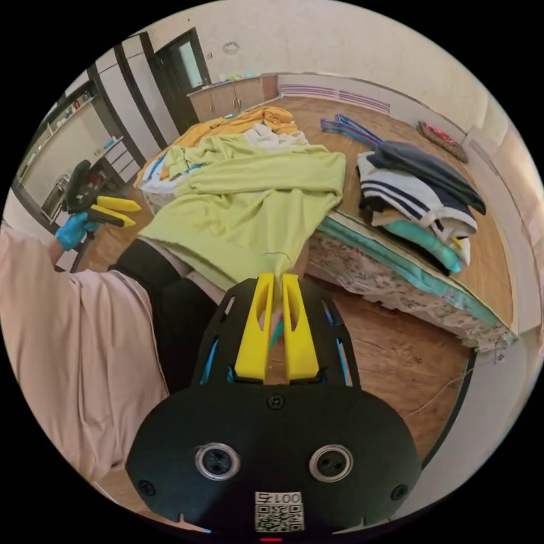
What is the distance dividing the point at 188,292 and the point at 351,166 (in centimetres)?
65.3

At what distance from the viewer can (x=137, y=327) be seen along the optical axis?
17.4cm

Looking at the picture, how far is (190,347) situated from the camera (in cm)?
19.4

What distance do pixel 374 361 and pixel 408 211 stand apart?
0.832 metres

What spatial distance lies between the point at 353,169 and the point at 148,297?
2.321 feet

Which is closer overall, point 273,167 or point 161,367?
point 161,367

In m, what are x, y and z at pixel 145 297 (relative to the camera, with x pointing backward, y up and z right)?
(-0.224, -0.038, -0.224)

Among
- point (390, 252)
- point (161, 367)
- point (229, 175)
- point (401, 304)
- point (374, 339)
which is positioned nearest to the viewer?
point (161, 367)

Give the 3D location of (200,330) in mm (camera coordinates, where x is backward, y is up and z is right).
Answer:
(-212, -80, -108)

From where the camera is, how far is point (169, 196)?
1.861 ft

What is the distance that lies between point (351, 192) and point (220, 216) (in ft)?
1.276

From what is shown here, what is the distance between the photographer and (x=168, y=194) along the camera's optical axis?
55.8 centimetres

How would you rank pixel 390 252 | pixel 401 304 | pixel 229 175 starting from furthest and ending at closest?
pixel 401 304 → pixel 229 175 → pixel 390 252

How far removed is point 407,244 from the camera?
34.0cm

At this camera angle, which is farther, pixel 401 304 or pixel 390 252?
pixel 401 304

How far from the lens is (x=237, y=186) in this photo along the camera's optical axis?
15.91 inches

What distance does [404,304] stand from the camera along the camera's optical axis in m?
0.500

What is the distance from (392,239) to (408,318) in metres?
0.767

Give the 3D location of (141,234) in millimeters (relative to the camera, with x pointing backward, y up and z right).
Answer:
(-313, 106, -336)

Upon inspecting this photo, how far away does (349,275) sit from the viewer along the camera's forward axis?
20.81 inches

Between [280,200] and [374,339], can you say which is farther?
[374,339]

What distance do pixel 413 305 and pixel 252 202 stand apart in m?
0.674

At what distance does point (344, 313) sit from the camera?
830 mm
